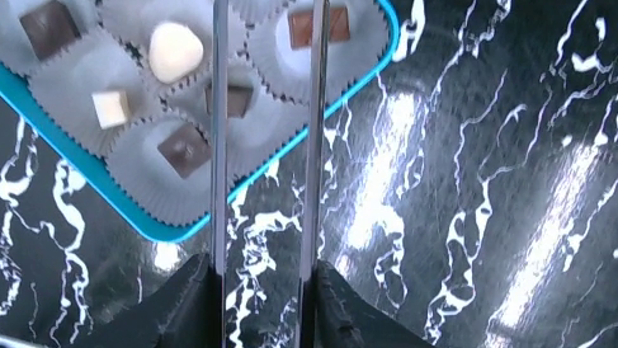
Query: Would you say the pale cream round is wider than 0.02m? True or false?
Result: true
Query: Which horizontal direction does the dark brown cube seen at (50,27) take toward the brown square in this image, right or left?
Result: right
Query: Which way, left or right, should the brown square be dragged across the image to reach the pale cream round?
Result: left
